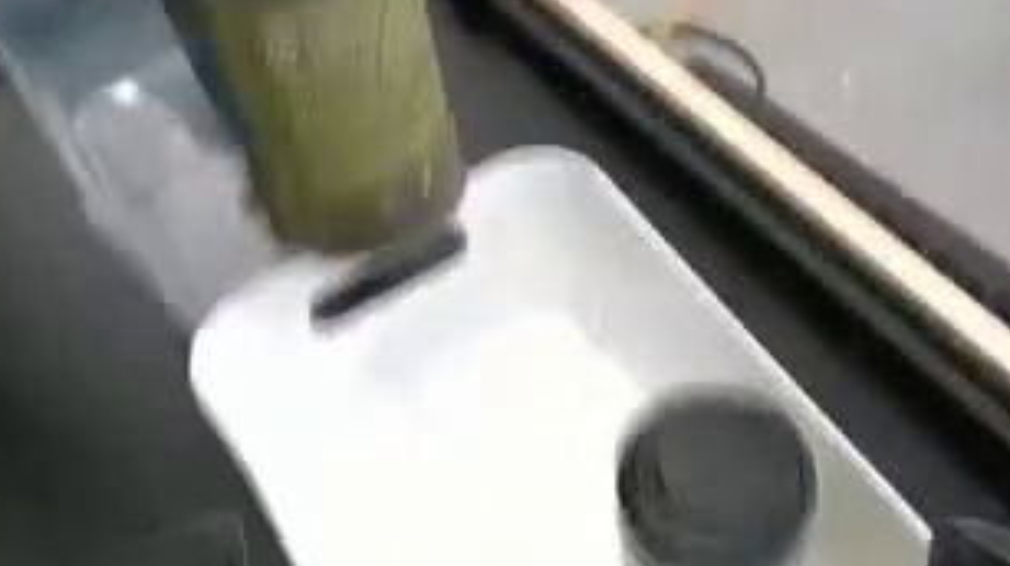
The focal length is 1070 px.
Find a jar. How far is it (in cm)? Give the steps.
Location: (718, 472)
Endpoints: (623, 533), (804, 533)
Span in the image = 804 − 623 = 181 px
Actual span ≈ 4.0 cm
Depth = focal length × actual span ÷ span in the image = 1070 × 4.0 ÷ 181 = 23.6 cm
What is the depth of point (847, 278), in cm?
38.5
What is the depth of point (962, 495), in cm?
34.5
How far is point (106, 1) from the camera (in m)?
0.495
